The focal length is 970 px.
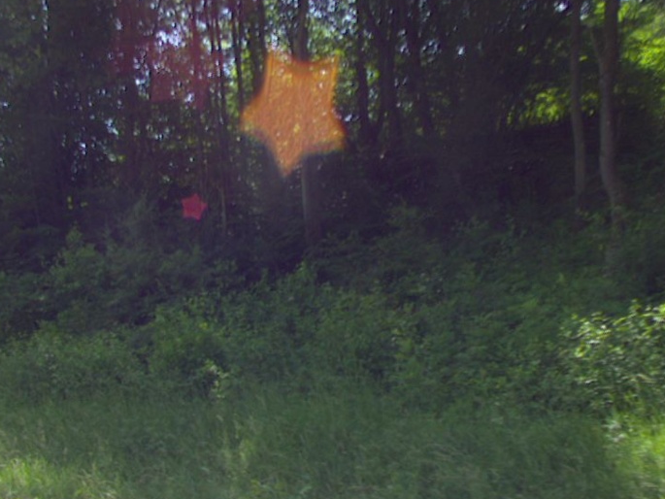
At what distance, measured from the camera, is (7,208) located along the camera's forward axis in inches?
1237

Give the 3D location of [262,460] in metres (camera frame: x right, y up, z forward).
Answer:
(-0.85, -2.50, 11.67)

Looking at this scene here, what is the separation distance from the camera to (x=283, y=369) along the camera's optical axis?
14.9 meters

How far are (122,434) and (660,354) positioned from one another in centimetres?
682

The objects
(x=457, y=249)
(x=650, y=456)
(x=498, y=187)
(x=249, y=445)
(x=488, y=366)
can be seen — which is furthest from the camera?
(x=498, y=187)

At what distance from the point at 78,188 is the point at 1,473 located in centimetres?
2202

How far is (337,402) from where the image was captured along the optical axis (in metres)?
12.2

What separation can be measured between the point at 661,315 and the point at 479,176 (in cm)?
1202

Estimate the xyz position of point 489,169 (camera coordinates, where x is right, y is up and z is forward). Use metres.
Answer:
(3.73, 1.85, 24.66)

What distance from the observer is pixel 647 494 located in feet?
29.8

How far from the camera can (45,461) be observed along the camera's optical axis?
42.7 feet

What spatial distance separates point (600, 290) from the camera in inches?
632

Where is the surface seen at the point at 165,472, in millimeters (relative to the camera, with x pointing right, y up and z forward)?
(-2080, -2687, 11757)

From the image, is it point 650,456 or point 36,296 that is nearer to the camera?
point 650,456

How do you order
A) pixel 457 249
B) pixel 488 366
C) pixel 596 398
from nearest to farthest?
1. pixel 596 398
2. pixel 488 366
3. pixel 457 249

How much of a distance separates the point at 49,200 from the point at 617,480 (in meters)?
26.6

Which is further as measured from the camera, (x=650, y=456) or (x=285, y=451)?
(x=285, y=451)

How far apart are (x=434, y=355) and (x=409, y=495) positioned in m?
4.37

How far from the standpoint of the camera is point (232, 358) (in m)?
14.8

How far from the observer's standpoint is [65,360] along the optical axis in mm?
16192

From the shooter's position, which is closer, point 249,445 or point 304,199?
point 249,445

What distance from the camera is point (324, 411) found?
12492mm

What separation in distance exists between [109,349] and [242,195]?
1009 cm
